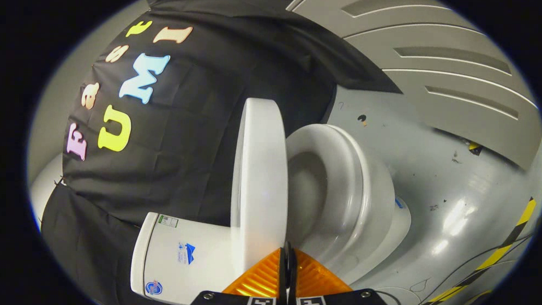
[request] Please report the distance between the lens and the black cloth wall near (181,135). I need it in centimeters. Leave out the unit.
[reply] 99.5
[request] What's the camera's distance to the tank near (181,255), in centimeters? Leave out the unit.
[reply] 36.8
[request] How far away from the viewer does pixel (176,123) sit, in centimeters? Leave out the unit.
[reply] 97.2
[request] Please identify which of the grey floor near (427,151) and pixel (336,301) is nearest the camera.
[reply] pixel (336,301)
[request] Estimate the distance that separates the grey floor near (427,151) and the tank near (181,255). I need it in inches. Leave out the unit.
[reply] 34.5
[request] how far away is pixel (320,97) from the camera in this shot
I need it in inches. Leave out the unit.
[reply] 44.8
